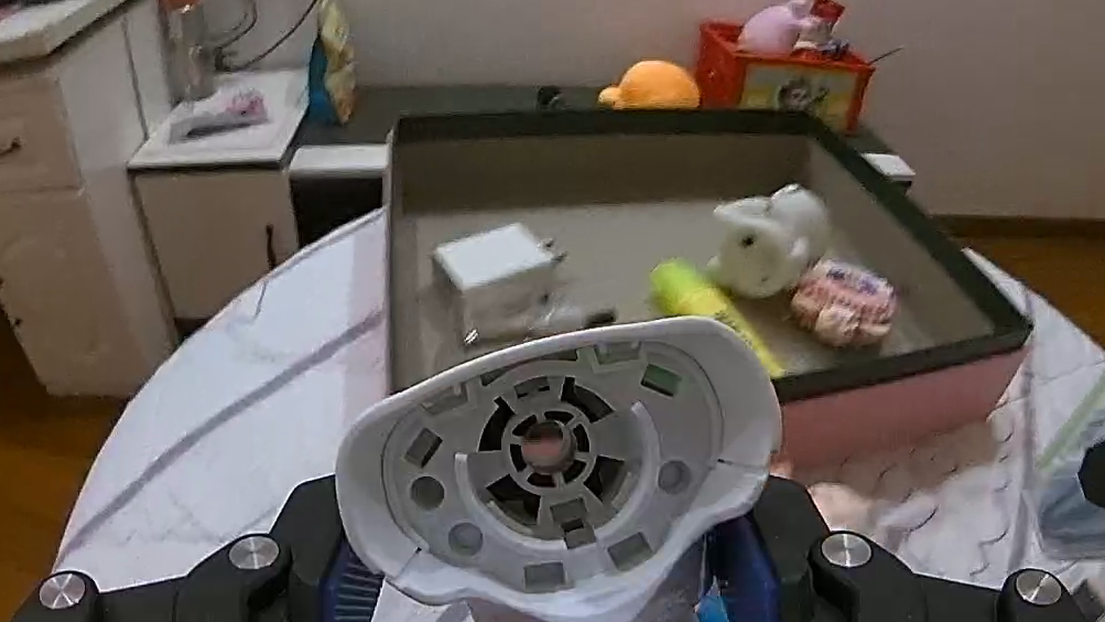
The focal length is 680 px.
(1) Looking at this photo, what's the depth of the figurine at pixel [776, 233] in meters?
Solution: 0.317
(2) How wide is the figurine at pixel [776, 233] from the gripper's point of view in meters?
Solution: 0.048
(3) What's the camera's distance to the yellow marker at pixel [678, 288] in meters?
Solution: 0.326
